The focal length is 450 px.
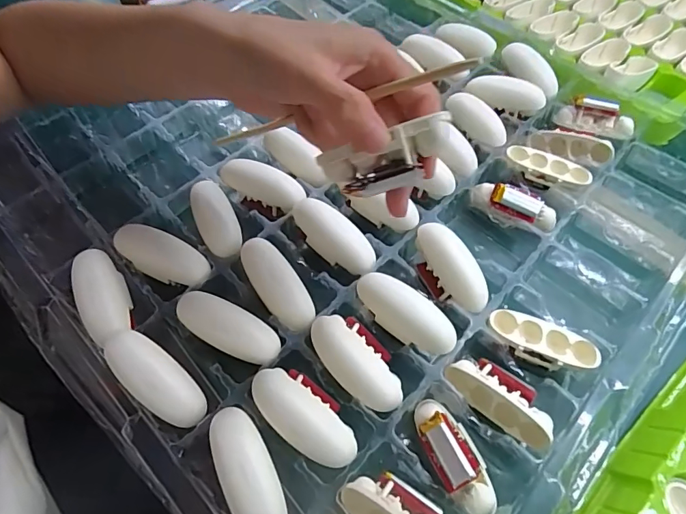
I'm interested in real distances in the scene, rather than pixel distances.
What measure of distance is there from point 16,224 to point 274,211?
0.615 ft

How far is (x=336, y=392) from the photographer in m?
0.269

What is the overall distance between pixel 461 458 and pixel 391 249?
131 millimetres

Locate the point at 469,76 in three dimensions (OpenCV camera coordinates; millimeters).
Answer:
(113, -163, 398)

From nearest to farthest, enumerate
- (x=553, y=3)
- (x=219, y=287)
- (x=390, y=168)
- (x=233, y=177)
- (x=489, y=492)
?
1. (x=390, y=168)
2. (x=489, y=492)
3. (x=219, y=287)
4. (x=233, y=177)
5. (x=553, y=3)

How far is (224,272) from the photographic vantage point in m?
0.291

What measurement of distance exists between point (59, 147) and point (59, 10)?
146 mm

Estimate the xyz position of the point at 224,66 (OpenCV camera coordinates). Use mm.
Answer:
(-60, -96, 221)

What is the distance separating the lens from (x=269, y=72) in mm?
199

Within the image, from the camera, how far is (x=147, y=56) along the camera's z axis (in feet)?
0.825

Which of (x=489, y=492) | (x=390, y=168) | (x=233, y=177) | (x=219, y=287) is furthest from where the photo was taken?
(x=233, y=177)

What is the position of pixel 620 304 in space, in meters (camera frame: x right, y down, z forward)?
(0.193, 0.032, 0.317)

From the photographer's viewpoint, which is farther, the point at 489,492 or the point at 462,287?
the point at 462,287

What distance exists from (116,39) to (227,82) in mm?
82

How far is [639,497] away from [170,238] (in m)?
0.304

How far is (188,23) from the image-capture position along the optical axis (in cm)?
21.6

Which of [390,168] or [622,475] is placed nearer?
[390,168]

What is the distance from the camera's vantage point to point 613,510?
24.6cm

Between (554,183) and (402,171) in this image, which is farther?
(554,183)

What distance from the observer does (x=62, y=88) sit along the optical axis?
291 millimetres

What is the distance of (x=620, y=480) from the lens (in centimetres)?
25.4

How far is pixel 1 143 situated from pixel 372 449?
1.190ft

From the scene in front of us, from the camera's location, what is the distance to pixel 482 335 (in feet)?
0.988
